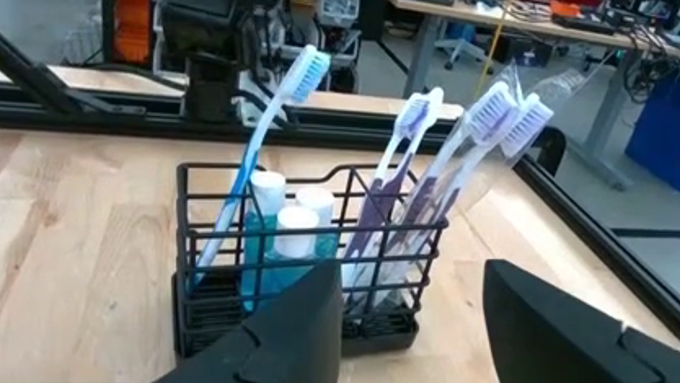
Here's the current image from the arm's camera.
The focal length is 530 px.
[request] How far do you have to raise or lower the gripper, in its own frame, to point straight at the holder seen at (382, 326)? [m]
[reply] 0.151 down
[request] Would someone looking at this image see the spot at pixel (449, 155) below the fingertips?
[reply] no
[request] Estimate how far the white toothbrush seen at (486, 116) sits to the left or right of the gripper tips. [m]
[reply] 0.053 right
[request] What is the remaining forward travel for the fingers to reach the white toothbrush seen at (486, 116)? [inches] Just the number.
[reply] 6.7
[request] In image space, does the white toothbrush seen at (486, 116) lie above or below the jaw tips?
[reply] above
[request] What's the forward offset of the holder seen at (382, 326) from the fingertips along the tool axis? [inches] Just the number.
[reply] 7.7
